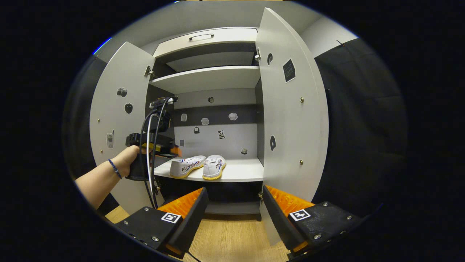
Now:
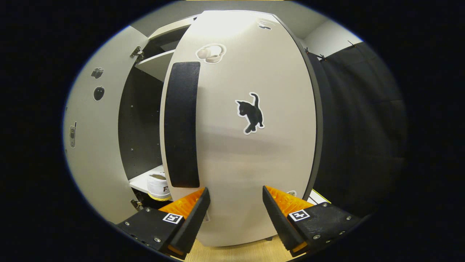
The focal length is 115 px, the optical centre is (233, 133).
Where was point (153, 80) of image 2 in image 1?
[164, 94]
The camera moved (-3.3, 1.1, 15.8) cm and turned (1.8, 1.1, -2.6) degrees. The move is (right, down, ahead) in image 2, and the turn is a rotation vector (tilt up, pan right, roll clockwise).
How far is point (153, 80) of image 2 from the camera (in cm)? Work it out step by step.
In image 1: (164, 94)
Lens distortion: too large to triangulate
Estimated depth ≈ 35.7 cm
